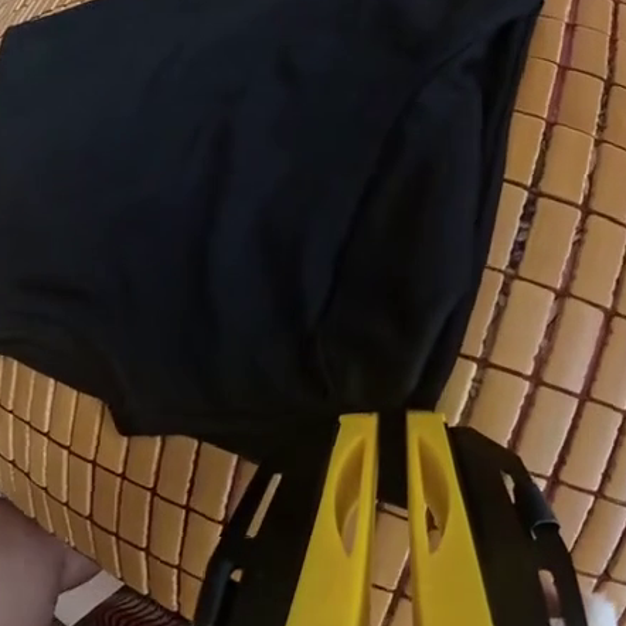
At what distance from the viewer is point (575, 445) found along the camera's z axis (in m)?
0.167

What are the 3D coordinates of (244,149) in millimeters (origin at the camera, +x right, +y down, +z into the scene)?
(-44, -100, 240)

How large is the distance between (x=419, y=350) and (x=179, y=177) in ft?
0.612

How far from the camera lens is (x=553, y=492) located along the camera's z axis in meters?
0.167

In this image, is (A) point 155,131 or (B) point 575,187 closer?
(B) point 575,187

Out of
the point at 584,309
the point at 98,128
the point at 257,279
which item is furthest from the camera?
the point at 98,128

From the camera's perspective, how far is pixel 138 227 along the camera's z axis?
0.847ft

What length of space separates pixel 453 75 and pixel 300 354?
182mm

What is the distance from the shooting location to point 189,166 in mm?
251

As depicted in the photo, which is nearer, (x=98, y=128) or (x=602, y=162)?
(x=602, y=162)

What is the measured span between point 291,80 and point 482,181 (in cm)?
13.6

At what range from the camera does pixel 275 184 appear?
230mm

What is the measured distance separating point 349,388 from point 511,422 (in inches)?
3.44

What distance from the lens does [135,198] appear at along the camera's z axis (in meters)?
0.263

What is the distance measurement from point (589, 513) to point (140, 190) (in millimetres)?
342

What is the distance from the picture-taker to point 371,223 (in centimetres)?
21.1

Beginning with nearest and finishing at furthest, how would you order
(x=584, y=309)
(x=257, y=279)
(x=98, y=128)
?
(x=584, y=309), (x=257, y=279), (x=98, y=128)

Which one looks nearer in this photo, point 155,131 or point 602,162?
point 602,162

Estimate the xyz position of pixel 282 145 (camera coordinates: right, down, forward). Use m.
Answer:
(-0.020, -0.100, 0.232)

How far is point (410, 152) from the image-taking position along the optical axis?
208 millimetres

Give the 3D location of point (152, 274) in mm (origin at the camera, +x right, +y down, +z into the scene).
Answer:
(-102, -28, 250)

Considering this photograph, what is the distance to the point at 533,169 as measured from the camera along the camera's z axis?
0.191 metres

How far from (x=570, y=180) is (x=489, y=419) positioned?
0.138 meters
